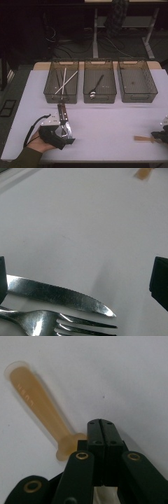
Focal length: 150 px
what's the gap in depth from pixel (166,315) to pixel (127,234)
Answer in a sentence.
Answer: Measured from the camera, pixel (127,234) sits behind pixel (166,315) by 51 mm.
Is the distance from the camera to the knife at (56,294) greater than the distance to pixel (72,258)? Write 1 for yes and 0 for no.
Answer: 0
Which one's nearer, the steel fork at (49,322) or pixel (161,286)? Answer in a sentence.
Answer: Between the steel fork at (49,322) and pixel (161,286), the lens is nearest to pixel (161,286).
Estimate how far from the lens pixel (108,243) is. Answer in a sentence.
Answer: Pixel (108,243) appears at a camera distance of 177 mm.
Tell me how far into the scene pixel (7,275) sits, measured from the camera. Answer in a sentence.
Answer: The distance between the camera and pixel (7,275) comes out to 120 mm.
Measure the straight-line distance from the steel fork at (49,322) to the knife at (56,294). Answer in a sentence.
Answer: The distance of the steel fork at (49,322) from the knife at (56,294) is about 22 mm.
